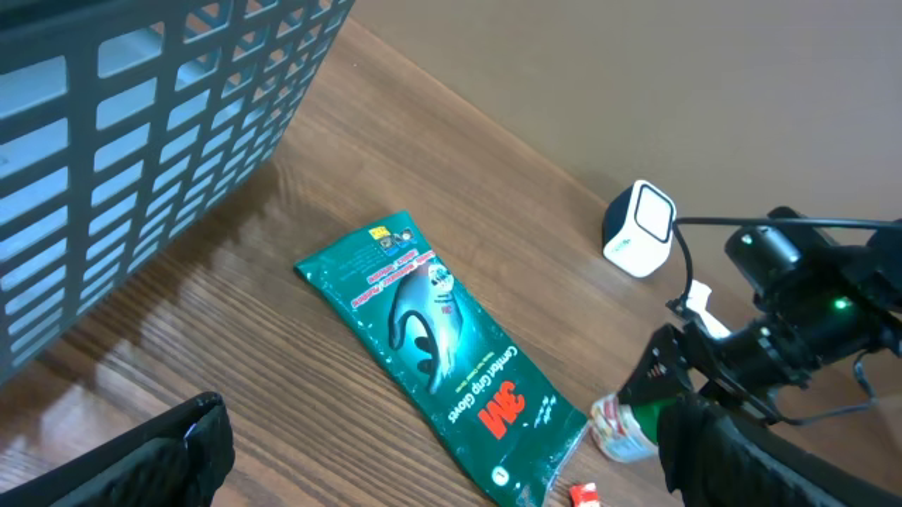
Input: If the pack stays put and the grey grid is nudged so they touch, which way is the grey grid nudged, right or left, as the camera sees it? Return JSON.
Output: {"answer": "right"}
Input: When painting this scene from back to front, would the grey grid be painted before the pack? Return JSON.
Output: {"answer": "no"}
Input: Assuming identical actual sizes, which would cover fewer pixels: the grey grid or the pack? Return JSON.
Output: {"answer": "the pack"}
Input: To reach the grey grid from the image centre, should the gripper move away from or towards the image's right edge? Return JSON.
Output: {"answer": "away from"}
